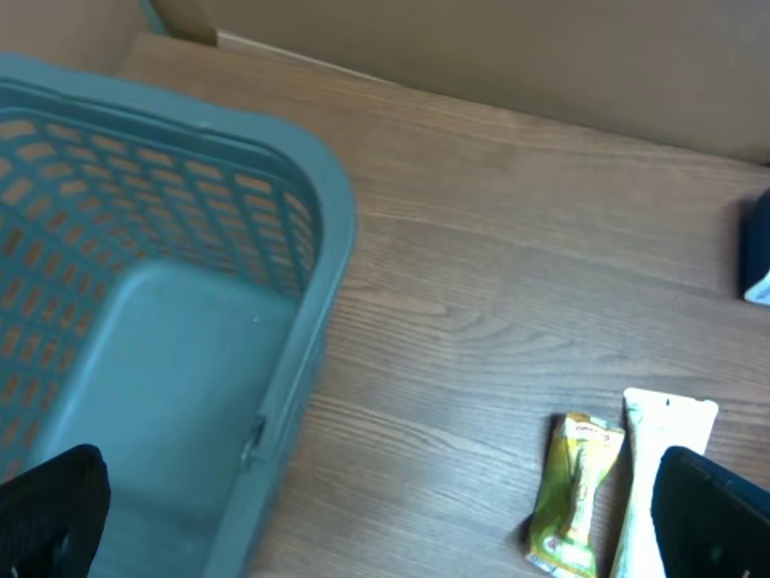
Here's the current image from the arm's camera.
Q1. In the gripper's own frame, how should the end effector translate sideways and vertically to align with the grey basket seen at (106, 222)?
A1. Move 23.6 cm left and 7.6 cm down.

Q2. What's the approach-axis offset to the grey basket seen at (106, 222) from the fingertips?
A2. I'd say 36.8 cm.

